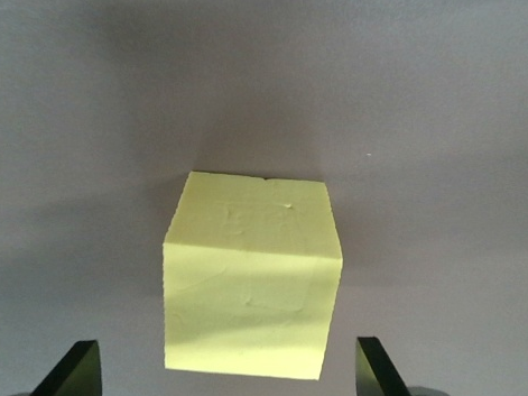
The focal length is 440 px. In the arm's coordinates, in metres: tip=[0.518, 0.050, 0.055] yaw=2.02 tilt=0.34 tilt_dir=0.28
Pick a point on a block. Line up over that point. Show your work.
Block: pixel (252, 252)
Going straight down, the gripper lands at: (229, 342)
Gap right in the image: about 0.009 m
Gap up in the image: about 0.040 m
Image right, in the arm's axes = (cos(yaw), sin(yaw)) = (cos(2.02), sin(2.02)) = (-0.434, 0.901)
Image up, in the arm's axes = (-sin(yaw), cos(yaw)) = (-0.901, -0.434)
Move = gap right * image right + gap up * image up = 0.009 * (-0.434, 0.901) + 0.040 * (-0.901, -0.434) = (-0.040, -0.009) m
Target = tip + move = (0.518, 0.050) + (-0.040, -0.009) = (0.478, 0.041) m
Length of the move = sqrt((-0.040)^2 + (-0.009)^2) = 0.041 m
Lined up before the move (within 0.02 m)? 0.041 >= 0.02, so no
